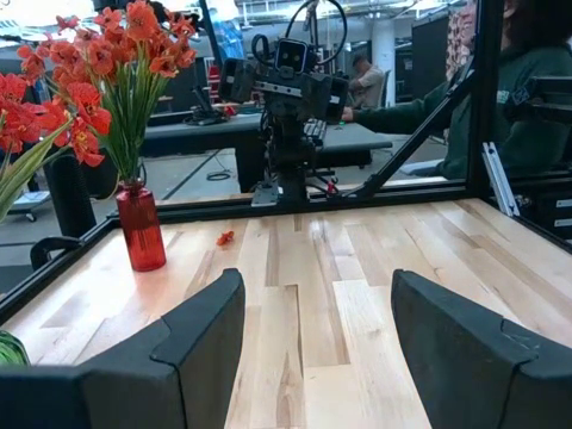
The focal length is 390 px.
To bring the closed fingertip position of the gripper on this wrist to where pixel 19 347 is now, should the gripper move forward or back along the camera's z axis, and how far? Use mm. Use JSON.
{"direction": "forward", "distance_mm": 236}

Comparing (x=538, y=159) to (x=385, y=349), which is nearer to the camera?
(x=385, y=349)

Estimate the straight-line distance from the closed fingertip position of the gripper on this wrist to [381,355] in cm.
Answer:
28.1

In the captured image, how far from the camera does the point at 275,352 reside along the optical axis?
0.37 m

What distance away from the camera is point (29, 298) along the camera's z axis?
513 millimetres

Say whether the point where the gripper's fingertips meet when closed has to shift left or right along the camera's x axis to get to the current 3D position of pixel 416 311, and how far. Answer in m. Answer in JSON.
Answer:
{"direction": "right", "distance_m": 0.021}

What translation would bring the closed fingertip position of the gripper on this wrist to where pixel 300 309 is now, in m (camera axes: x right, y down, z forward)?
(0.007, 0.088, 0.332)

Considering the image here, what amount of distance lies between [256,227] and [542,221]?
1.865ft

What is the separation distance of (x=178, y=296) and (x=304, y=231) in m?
0.25

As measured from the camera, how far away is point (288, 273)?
0.53m

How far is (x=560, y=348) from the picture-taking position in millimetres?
63

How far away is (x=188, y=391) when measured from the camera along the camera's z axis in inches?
2.49

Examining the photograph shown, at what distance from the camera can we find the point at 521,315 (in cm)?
39.3

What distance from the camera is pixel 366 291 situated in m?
0.47

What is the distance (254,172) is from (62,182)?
858mm

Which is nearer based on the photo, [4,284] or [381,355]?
[381,355]

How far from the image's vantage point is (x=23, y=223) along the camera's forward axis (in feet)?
12.43

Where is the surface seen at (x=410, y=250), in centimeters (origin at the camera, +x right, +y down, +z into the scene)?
(18.0, 5.3, 55.9)

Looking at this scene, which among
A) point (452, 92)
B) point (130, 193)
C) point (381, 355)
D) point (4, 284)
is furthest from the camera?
point (4, 284)

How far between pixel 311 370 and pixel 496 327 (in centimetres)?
30.1

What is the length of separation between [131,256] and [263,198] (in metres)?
0.31

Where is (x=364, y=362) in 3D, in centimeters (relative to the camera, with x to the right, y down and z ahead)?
(7.1, 13.5, 34.9)

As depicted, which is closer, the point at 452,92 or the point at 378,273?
the point at 378,273

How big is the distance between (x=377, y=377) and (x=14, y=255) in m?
3.49

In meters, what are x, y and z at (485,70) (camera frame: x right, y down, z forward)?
(0.352, -0.253, 0.680)

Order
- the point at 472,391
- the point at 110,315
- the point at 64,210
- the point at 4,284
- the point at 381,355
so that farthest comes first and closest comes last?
1. the point at 4,284
2. the point at 64,210
3. the point at 110,315
4. the point at 381,355
5. the point at 472,391

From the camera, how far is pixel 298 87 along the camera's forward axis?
56.5cm
